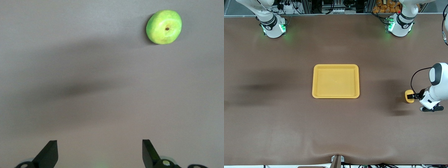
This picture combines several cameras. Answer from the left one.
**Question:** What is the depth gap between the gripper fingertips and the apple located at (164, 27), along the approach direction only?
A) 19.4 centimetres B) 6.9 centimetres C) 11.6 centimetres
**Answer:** A

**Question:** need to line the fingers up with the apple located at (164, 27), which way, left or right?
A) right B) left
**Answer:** A

